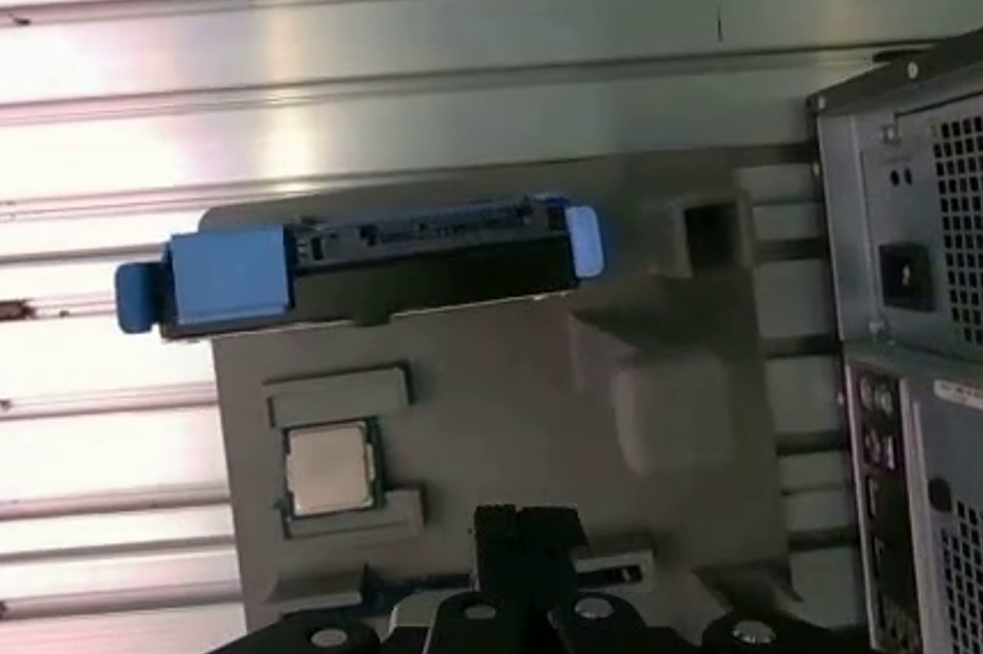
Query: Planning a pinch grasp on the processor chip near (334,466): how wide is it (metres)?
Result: 0.033 metres
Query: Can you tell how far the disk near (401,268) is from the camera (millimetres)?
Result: 218 millimetres
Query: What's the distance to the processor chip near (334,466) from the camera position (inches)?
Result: 13.9 inches
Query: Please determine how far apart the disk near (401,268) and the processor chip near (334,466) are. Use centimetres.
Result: 16.4 centimetres
